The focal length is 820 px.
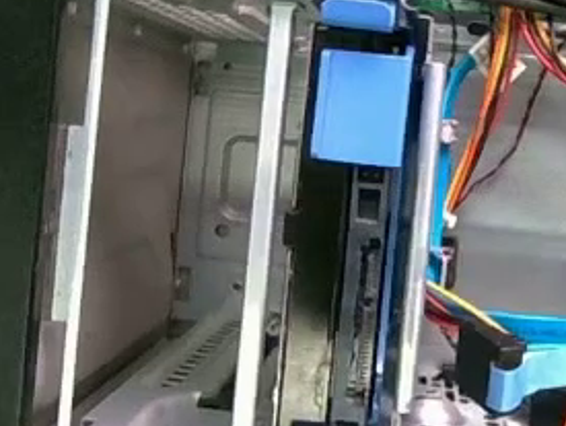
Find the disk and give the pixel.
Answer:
(348, 276)

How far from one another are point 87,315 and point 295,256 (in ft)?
0.27

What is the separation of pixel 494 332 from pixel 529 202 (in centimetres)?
19.4

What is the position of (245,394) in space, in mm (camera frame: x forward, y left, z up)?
(203, 8, -43)

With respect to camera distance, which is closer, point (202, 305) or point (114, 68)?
point (114, 68)

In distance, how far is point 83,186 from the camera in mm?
191

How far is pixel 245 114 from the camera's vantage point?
1.150 feet

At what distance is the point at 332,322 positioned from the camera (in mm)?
199

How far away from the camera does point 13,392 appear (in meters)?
0.19

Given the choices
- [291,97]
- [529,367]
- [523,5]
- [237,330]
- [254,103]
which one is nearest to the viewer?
[529,367]

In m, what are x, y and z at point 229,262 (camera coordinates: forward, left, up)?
(0.357, 0.021, -0.020)

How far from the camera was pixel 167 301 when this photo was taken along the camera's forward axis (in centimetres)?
33.7

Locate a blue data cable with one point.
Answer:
[564, 363]

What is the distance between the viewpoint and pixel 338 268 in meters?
0.20

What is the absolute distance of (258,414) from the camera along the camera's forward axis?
207mm

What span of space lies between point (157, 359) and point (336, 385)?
0.10 metres

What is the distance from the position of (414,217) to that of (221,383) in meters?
0.09

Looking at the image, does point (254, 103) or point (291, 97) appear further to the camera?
point (254, 103)

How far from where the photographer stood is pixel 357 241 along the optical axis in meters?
0.20
